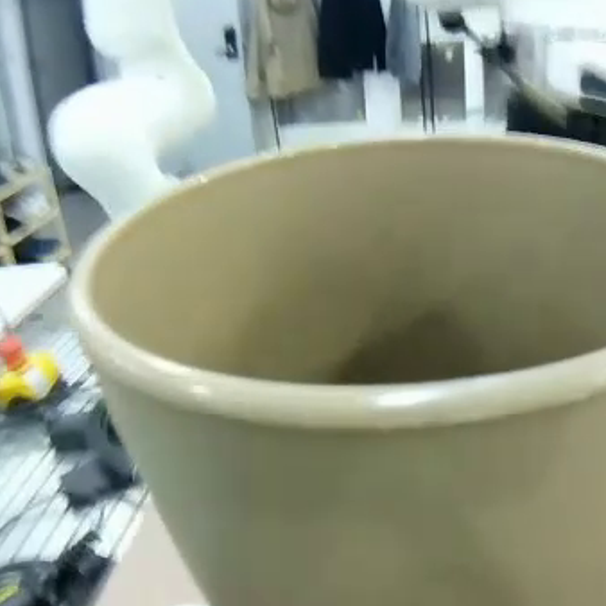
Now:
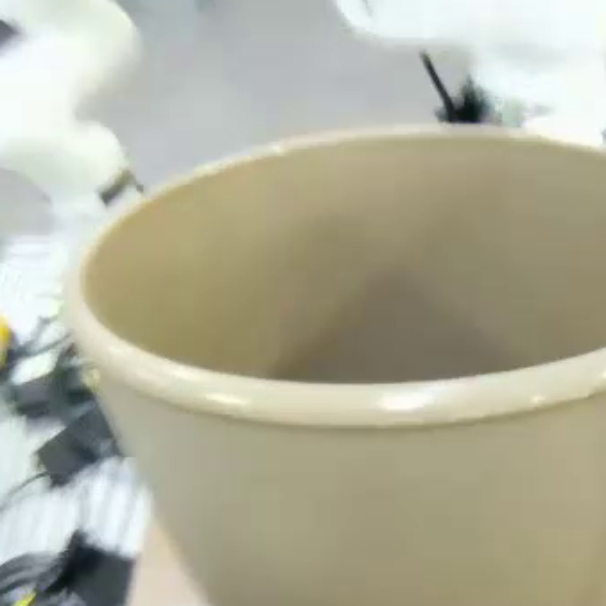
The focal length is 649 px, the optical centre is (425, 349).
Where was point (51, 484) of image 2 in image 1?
[70, 504]
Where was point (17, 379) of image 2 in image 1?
[58, 409]
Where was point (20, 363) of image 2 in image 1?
[64, 397]
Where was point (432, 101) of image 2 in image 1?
hidden
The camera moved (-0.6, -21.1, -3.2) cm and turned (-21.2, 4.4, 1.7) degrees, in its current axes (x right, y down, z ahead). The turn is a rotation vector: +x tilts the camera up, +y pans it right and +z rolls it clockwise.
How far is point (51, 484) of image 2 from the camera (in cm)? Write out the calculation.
Same point in image 1: (70, 504)
Lens distortion: too large to triangulate
Depth by eye ≈ 66.1 cm
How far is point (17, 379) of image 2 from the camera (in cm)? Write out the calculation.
Same point in image 1: (58, 409)
Lens distortion: too large to triangulate
Depth by eye ≈ 71.0 cm
